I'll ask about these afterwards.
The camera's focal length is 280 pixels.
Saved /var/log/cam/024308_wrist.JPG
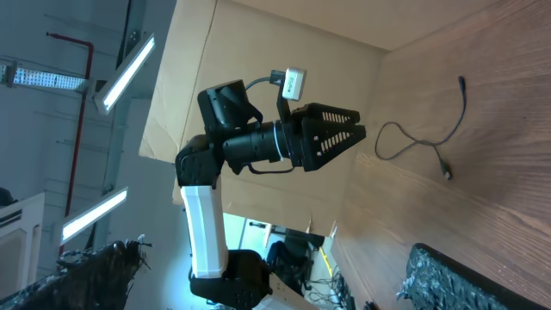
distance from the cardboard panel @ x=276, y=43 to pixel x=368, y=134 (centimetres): 47
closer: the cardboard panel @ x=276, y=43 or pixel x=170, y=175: cardboard panel @ x=276, y=43
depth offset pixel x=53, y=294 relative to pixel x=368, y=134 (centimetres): -92
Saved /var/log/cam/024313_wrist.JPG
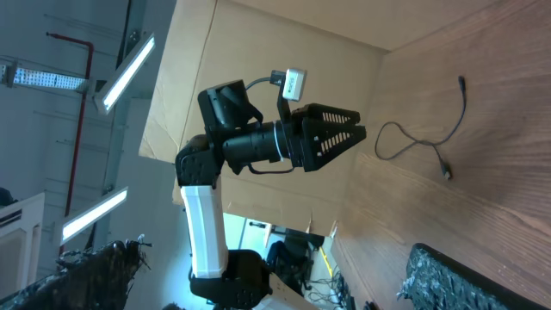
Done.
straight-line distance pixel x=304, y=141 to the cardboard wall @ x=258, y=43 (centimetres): 76
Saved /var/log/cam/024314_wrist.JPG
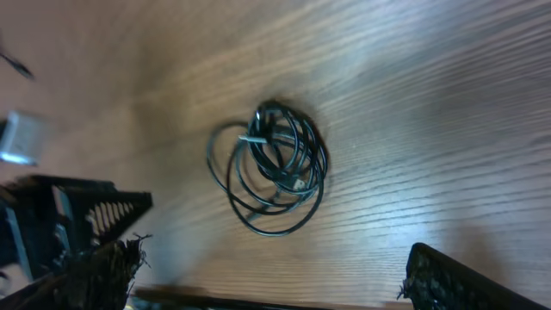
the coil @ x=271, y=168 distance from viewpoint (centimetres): 30
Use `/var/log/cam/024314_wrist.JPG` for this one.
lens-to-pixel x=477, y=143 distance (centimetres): 24
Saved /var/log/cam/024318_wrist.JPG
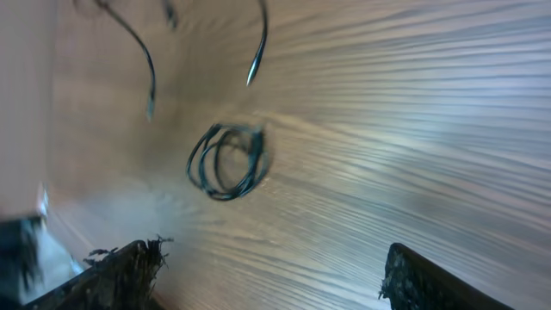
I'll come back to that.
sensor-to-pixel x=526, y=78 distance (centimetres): 22
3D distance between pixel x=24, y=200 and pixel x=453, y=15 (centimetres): 102
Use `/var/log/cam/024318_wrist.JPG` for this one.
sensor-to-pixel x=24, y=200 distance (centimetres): 76
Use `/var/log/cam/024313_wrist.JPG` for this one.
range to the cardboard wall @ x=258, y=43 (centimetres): 101
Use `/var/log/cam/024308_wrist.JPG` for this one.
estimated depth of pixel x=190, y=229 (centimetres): 44
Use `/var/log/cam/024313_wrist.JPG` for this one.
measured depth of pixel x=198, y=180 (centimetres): 41
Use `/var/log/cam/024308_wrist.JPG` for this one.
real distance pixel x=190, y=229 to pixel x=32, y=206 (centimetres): 223
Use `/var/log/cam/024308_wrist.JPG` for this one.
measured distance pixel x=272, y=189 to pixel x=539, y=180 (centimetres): 76
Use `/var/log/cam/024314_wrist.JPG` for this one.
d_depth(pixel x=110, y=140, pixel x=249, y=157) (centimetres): 12
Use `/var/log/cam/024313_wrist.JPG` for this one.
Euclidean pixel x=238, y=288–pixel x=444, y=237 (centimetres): 40
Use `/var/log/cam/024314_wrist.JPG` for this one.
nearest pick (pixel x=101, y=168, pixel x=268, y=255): pixel x=268, y=255
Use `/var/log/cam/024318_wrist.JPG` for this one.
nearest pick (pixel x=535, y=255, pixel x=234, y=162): pixel x=535, y=255
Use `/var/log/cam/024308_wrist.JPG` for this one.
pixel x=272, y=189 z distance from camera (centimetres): 105
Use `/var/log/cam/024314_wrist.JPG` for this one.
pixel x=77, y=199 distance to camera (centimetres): 21
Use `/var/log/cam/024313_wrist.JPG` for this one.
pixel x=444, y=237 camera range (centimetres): 53
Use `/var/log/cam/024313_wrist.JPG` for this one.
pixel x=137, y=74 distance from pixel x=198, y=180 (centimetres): 335
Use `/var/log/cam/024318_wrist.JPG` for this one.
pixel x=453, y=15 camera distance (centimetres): 25
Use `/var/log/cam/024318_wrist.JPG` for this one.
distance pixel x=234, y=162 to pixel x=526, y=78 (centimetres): 32
